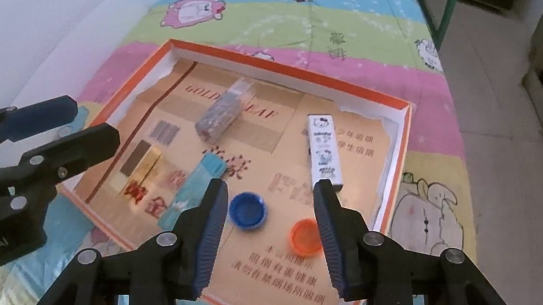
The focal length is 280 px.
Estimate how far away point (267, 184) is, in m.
0.23
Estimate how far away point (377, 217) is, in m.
0.21
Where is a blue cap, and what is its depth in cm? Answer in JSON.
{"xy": [248, 210], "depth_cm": 21.3}
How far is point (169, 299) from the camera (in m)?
0.06
